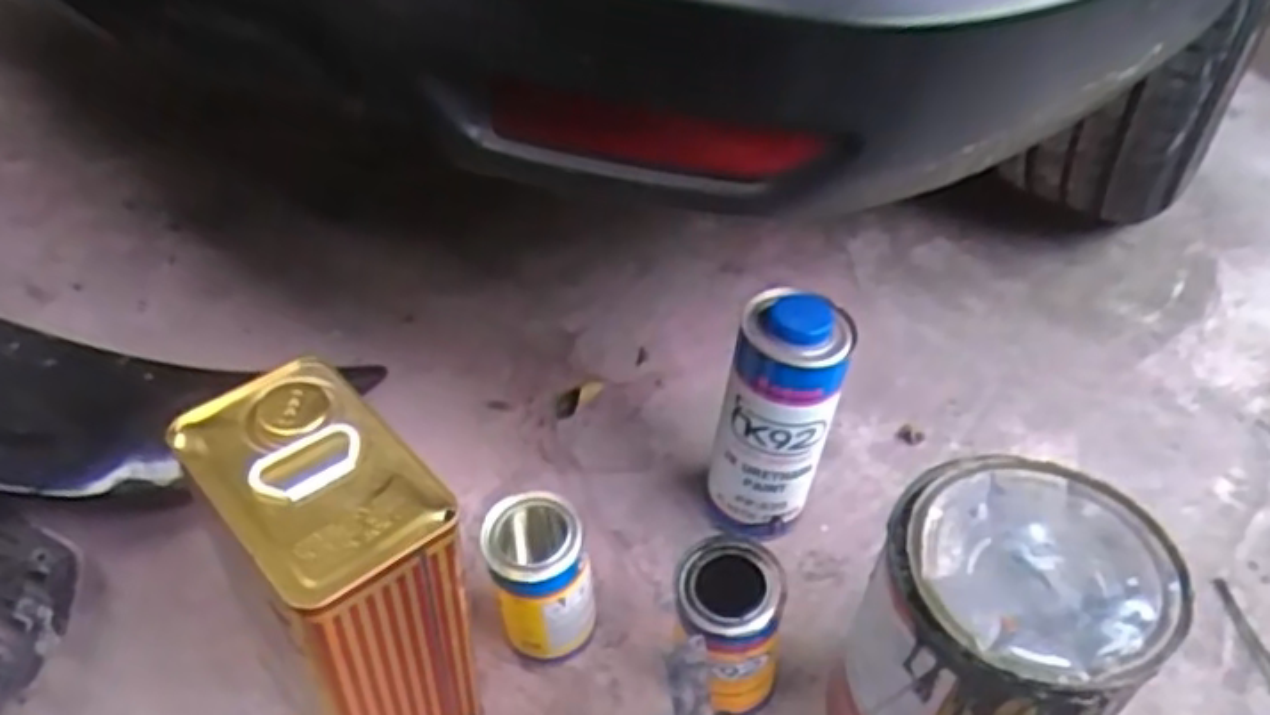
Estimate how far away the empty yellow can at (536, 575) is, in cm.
72.5
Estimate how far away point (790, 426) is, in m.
0.75
